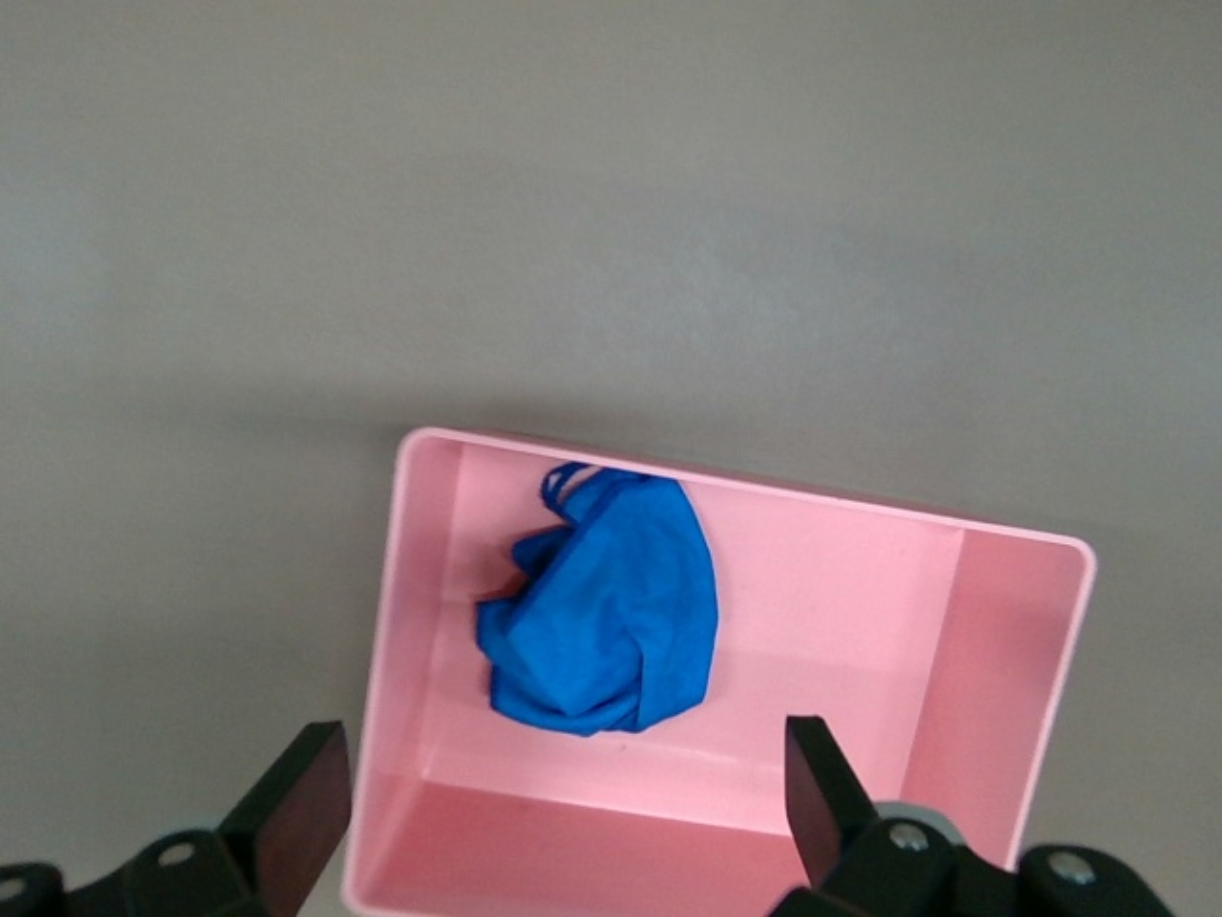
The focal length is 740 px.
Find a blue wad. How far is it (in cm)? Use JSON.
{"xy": [606, 608], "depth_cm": 39.8}
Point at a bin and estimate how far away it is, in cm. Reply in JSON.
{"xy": [1012, 631], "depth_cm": 38.5}
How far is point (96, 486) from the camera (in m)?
0.425
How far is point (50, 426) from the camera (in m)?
0.420
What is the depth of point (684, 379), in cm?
42.5
